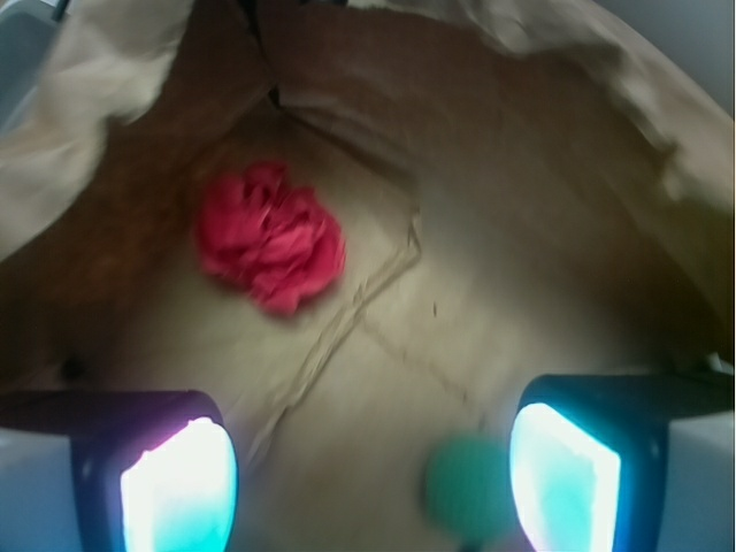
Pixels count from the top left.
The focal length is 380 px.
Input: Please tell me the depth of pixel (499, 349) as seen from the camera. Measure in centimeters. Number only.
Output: 17.5
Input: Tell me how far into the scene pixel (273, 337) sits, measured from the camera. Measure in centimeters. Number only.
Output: 17.0
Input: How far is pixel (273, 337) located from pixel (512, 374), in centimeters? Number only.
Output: 11.1
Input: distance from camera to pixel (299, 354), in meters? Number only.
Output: 0.169
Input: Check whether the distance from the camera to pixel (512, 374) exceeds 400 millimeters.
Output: no
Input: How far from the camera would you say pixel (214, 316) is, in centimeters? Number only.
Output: 17.0
